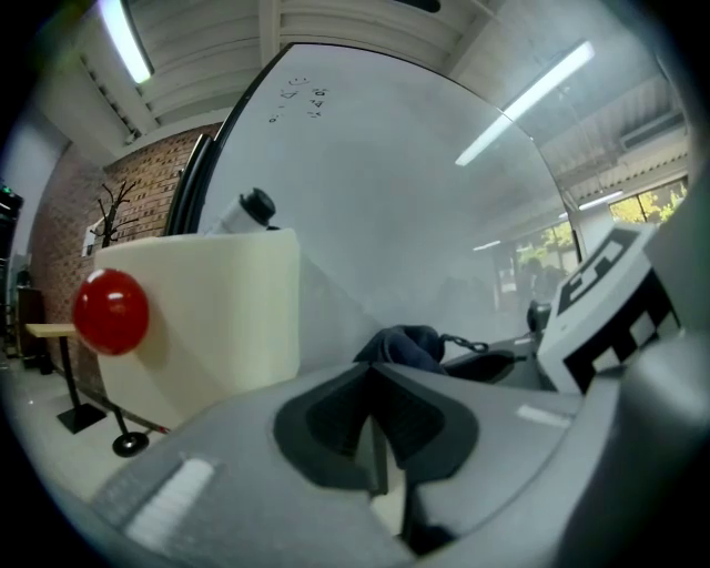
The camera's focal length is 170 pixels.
From where the picture was taken, the spot at pixel (427, 201) is about 0.50 m away.
The z-distance from the camera to the spot at pixel (433, 222) is 0.49 m.
Looking at the spot at pixel (401, 217) and the spot at pixel (439, 386), the one further back is the spot at pixel (401, 217).
The range from the camera to the spot at pixel (407, 391) is 0.07 m.
Looking through the camera, the spot at pixel (392, 188) is about 0.48 m away.
